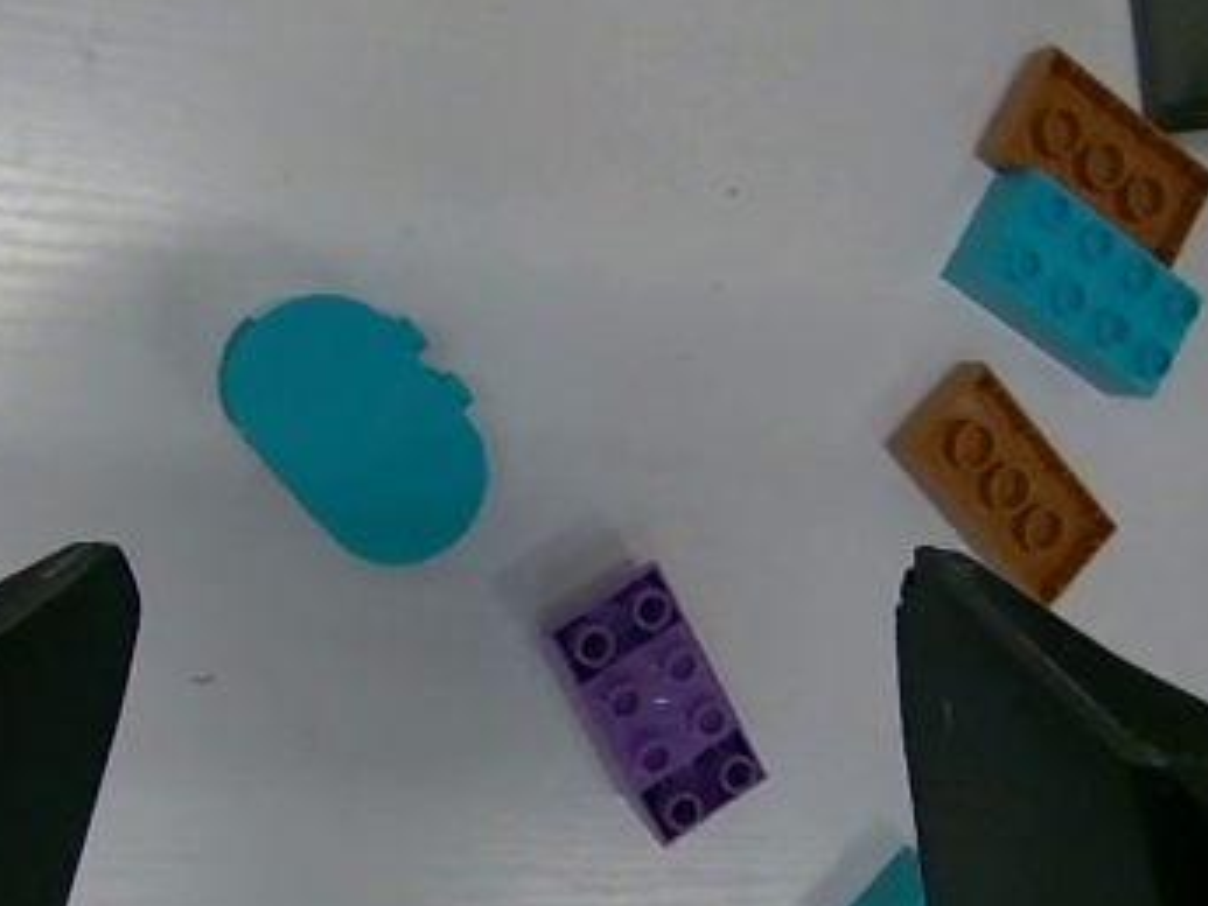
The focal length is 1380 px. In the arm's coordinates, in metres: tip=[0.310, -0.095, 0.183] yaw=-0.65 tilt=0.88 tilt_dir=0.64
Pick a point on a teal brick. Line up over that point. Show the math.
Teal brick: at (1073, 281)
Going straight down, the gripper lands at: (290, 480)
Offset right in the image ~ 0.198 m
Offset up in the image ~ 0.046 m
Image right, in the arm's axes = (cos(yaw), sin(yaw)) = (cos(-0.65), sin(-0.65)) = (0.796, -0.605)
Image up, in the arm's axes = (-sin(yaw), cos(yaw)) = (0.605, 0.796)
Move = offset right * image right + offset up * image up = 0.198 * (0.796, -0.605) + 0.046 * (0.605, 0.796) = (0.185, -0.083) m
New position = tip + move = (0.310, -0.095) + (0.185, -0.083) = (0.495, -0.178) m
Length of the move = sqrt(0.185**2 + (-0.083)**2) = 0.203 m
Lined up to begin with (within 0.02 m)? 0.203 >= 0.02, so no
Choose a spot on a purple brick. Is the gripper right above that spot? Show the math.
Purple brick: at (660, 697)
Going straight down, the gripper lands at: (290, 480)
Offset right in the image ~ 0.088 m
Offset up in the image ~ -0.055 m
Image right, in the arm's axes = (cos(yaw), sin(yaw)) = (cos(-0.65), sin(-0.65)) = (0.796, -0.605)
Image up, in the arm's axes = (-sin(yaw), cos(yaw)) = (0.605, 0.796)
Move = offset right * image right + offset up * image up = 0.088 * (0.796, -0.605) + (-0.055) * (0.605, 0.796) = (0.037, -0.097) m
New position = tip + move = (0.310, -0.095) + (0.037, -0.097) = (0.347, -0.192) m
Length of the move = sqrt(0.037**2 + (-0.097)**2) = 0.104 m
Lined up (within 0.02 m)? 0.104 >= 0.02, so no
